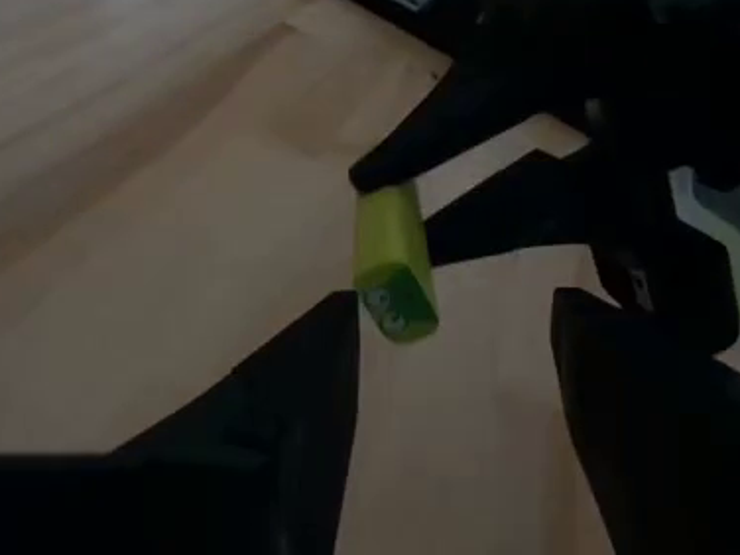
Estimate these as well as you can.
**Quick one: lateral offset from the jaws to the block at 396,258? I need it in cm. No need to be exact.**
Something like 1 centimetre to the left.

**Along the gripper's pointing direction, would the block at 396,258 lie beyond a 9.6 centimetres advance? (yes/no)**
No

